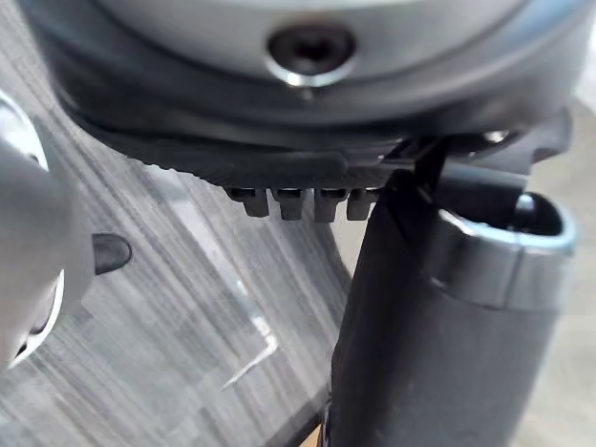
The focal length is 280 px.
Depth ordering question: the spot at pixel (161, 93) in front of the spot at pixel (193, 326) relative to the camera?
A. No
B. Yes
B
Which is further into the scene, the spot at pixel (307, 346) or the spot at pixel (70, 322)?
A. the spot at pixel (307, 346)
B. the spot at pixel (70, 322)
A
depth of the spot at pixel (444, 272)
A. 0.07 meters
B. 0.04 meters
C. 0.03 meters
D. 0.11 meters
B
